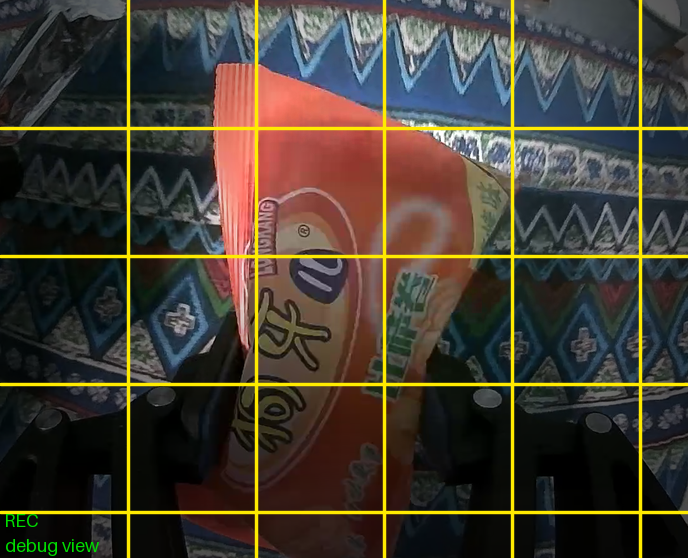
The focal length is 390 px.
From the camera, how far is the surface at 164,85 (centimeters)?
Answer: I'd estimate 15.6 centimetres.
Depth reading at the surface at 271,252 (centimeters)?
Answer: 9.2 centimetres or so.
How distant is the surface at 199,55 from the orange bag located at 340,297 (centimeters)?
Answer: I'd say 14.2 centimetres.
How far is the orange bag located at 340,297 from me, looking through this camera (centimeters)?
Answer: Looks like 9.3 centimetres.
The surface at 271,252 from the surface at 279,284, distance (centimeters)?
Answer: Close to 0.8 centimetres.
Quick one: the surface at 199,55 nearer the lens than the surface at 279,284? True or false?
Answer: False
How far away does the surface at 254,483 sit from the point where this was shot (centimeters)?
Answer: About 8.2 centimetres from the camera.
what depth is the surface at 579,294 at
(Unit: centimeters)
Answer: 15.9 centimetres or so.
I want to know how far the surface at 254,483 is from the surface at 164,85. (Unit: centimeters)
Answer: roughly 17.2 centimetres
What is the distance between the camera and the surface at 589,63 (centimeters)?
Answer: 15.5 centimetres, roughly.
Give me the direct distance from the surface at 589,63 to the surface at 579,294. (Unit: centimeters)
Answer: About 12.3 centimetres, straight-line.
